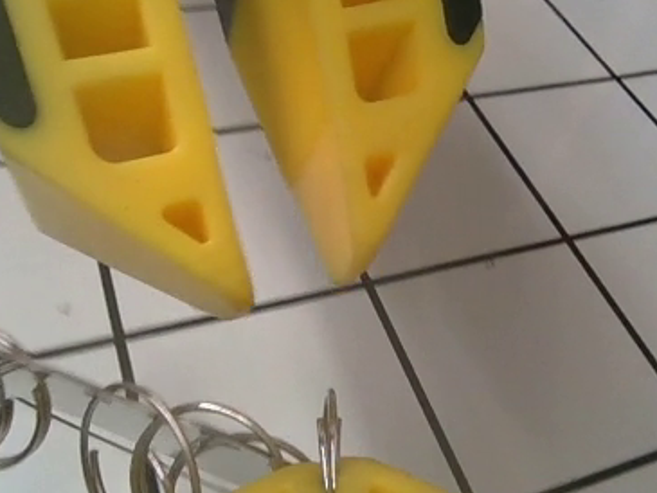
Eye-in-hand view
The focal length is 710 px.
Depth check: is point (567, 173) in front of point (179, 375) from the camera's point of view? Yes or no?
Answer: No
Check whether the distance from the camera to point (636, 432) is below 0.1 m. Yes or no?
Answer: No
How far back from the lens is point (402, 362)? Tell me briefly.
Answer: Point (402, 362) has a depth from the camera of 0.272 m.
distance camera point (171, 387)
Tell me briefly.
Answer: Point (171, 387) has a depth from the camera of 0.250 m.
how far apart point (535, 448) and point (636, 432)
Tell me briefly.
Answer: Taking depth into account, point (535, 448) and point (636, 432) are 0.043 m apart.
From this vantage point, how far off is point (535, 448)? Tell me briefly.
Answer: Measured from the camera, point (535, 448) is 0.257 m away.
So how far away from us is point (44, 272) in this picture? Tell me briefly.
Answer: The camera is separated from point (44, 272) by 0.272 m.
